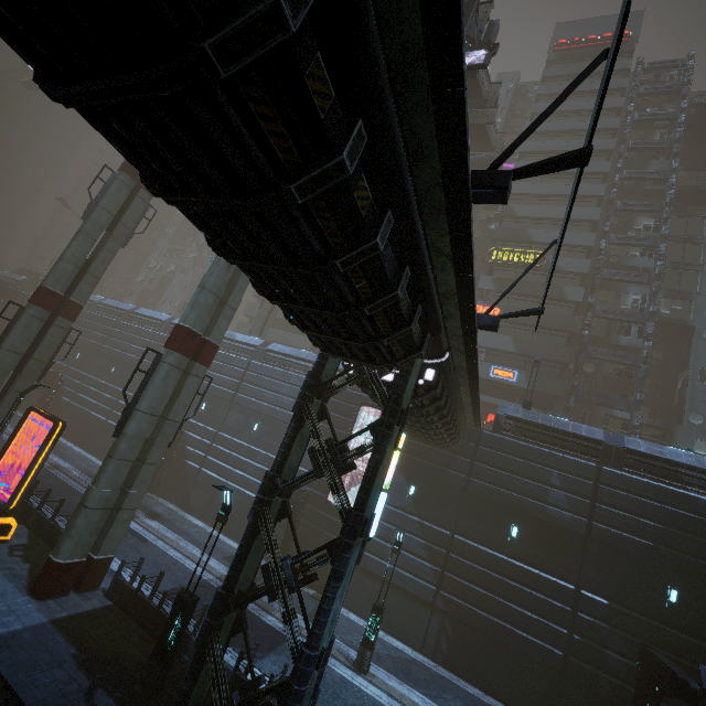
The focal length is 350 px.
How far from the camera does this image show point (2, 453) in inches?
592

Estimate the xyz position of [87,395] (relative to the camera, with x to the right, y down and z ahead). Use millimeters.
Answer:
(-25036, 4008, 33312)

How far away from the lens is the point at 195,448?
27125mm

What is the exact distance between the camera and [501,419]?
21.2 m

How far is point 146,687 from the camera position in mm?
9578

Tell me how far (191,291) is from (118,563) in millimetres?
48549

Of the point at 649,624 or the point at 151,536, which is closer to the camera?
the point at 649,624

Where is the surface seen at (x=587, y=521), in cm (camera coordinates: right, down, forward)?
(1178, 845, 1773)

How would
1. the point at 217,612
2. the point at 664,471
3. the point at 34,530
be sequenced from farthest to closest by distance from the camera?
the point at 664,471, the point at 34,530, the point at 217,612

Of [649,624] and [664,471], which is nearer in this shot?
[649,624]

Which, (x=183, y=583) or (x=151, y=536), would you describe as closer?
(x=183, y=583)

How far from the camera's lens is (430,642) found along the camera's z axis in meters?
18.1

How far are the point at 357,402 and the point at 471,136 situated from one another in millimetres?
25924

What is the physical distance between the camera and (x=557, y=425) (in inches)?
800

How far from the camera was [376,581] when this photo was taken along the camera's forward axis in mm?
19875

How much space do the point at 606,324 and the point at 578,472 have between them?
2037cm

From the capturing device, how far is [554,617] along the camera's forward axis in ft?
54.9

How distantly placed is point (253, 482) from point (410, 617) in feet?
41.1

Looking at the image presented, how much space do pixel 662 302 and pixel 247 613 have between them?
131 ft

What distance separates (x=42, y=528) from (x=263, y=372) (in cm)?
1524

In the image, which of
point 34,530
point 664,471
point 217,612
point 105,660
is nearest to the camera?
point 217,612

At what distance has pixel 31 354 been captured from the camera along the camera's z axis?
18.6 metres

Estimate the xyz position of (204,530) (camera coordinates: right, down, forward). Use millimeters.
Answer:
(-9838, 11740, 23406)
